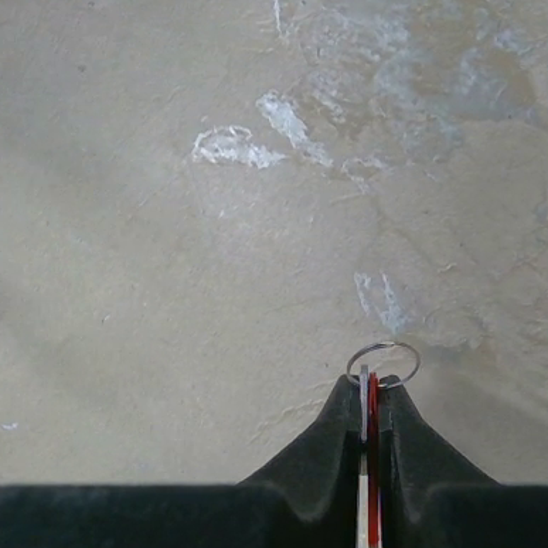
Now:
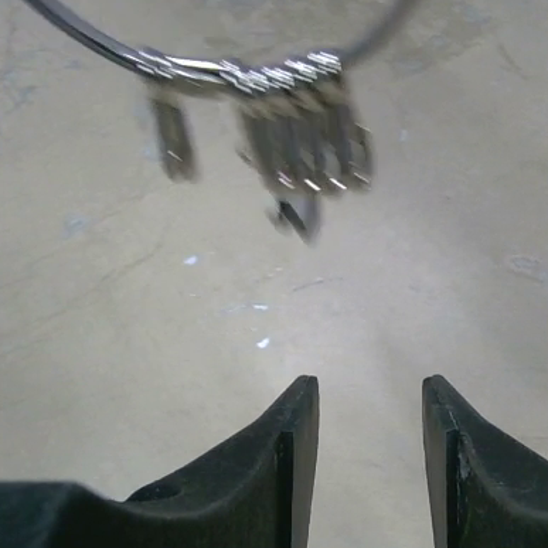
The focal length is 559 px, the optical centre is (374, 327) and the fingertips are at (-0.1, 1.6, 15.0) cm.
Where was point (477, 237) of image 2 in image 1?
[144, 121]
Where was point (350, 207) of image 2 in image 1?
out of view
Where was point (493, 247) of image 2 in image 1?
[171, 130]
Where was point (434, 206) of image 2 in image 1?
[66, 86]
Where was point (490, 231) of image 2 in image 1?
[159, 104]
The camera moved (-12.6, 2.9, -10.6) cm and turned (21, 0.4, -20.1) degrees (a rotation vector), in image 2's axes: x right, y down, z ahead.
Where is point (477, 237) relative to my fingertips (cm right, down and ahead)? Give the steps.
Match in image 1: (144, 121)
Lens distortion: small
Corrected for the turn = (144, 121) rotated by (-21, -0.4, 20.1) degrees = (203, 270)
Parallax in x = 203 − 477 = -274 px
Pixels from centre = 203 − 374 = -171 px
Depth = (focal length × move right − pixels from centre × move ahead) / parallax = (559 × (-12.6) − (-171) × (-10.6)) / (-274) = (-7043.4 − 1812.6) / (-274) = -8856 / (-274) = 32.3 cm
Right of the camera = (x − centre x) × depth / focal length = (477 − 374) × 32.3 / 559 = 6.0 cm
Down from the camera = (y − centre y) × depth / focal length = (237 − 327) × 32.3 / 559 = -5.2 cm
From the fingertips = (right, down, depth) − fingertips = (6.0, -5.2, 32.3) − (-0.1, 1.6, 15.0) = (6.1, -6.8, 17.3) cm
Between the fingers? no
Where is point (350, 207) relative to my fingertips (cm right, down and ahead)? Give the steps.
Match in image 1: out of view, so can't triangulate
Depth by eye ≈ 33.4 cm
Right of the camera = (x − centre x) × depth / focal length = (350 − 374) × 33.4 / 559 = -1.4 cm
Down from the camera = (y − centre y) × depth / focal length = (207 − 327) × 33.4 / 559 = -7.2 cm
From the fingertips = (right, down, depth) − fingertips = (-1.4, -7.2, 33.4) − (-0.1, 1.6, 15.0) = (-1.3, -8.8, 18.4) cm
Between the fingers? no
